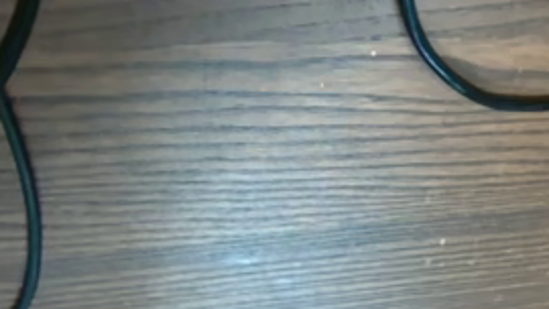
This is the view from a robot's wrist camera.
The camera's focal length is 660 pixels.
| point 421,167 depth from viewpoint (millimeters) | 241 |
| point 440,153 z-depth (millimeters) | 239 |
| nearest pick (point 360,251, point 324,33) | point 324,33 |
| distance camera to point 287,242 (millimeters) | 249 |
| point 33,267 distance from lens (millimeters) | 236 |
| est. distance point 360,251 to point 421,167 (millimeters) | 42 |
| lens-to-point 419,151 distance (millimeters) | 238 |
